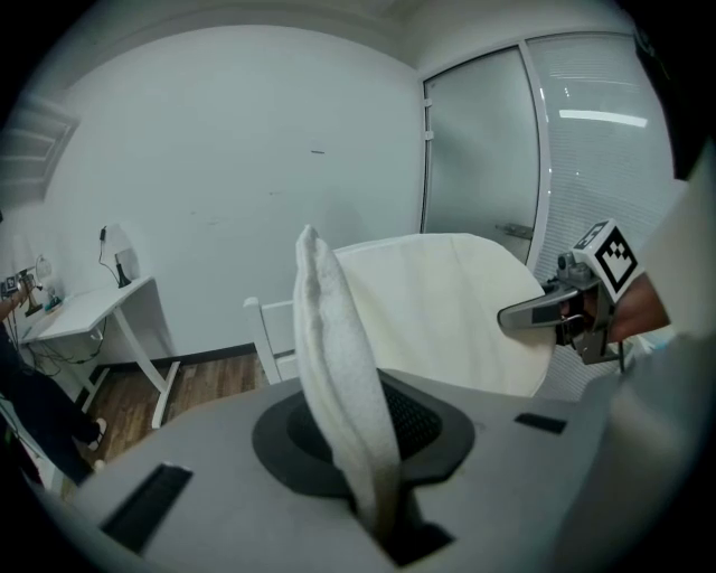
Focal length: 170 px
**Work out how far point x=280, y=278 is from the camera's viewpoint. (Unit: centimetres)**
Looks like 114.0cm.

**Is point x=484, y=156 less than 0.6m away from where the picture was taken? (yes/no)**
no

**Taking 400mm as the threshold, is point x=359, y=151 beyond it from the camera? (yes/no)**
yes

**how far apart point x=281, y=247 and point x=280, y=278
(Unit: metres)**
Around 0.217m.

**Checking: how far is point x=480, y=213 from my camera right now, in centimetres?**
About 100.1cm.

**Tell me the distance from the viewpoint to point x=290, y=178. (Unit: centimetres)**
Around 93.4cm.

